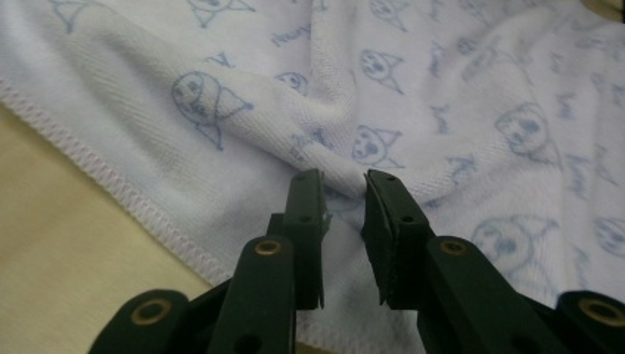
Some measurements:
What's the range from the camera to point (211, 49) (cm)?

14.3

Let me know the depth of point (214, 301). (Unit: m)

0.065

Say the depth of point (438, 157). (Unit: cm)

14.1

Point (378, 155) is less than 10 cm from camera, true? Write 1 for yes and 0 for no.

0

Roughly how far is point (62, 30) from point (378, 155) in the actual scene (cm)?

12.4

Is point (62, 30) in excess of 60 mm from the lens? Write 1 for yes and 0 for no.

1

